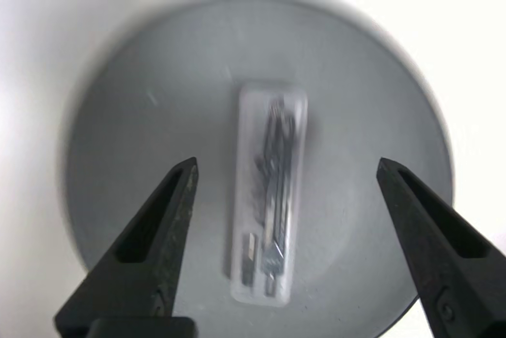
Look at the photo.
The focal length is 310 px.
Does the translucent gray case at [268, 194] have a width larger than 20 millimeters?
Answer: yes
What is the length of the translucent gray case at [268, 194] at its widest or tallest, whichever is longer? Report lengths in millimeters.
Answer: 139
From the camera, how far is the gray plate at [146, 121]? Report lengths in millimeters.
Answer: 191
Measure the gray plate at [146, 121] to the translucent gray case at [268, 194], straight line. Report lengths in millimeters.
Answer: 87
